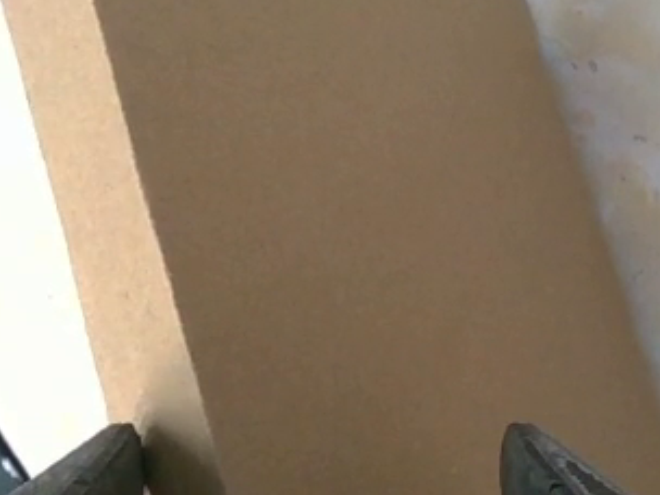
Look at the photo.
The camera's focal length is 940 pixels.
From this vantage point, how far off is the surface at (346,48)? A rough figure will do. about 18 cm
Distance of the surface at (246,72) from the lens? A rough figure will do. about 16 cm
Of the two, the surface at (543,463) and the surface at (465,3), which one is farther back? the surface at (465,3)
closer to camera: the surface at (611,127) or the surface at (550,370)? the surface at (550,370)
